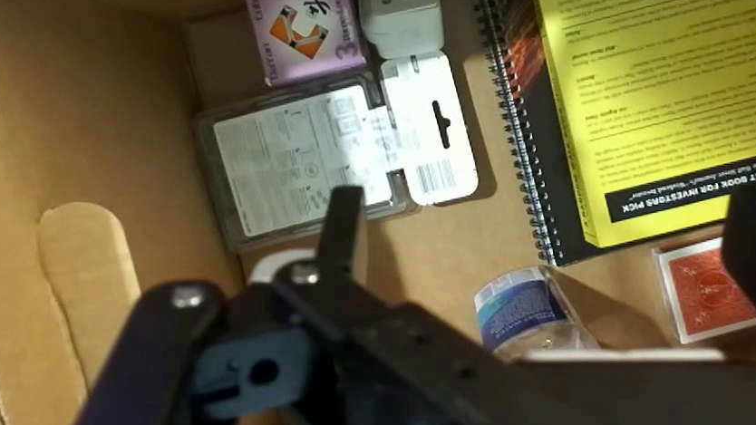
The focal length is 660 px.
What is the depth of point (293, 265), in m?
0.12
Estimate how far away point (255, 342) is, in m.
0.11
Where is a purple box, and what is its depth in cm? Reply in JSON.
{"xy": [305, 26], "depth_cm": 39.2}
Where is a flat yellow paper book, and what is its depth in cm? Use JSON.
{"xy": [656, 76], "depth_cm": 41.4}
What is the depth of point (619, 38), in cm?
41.3
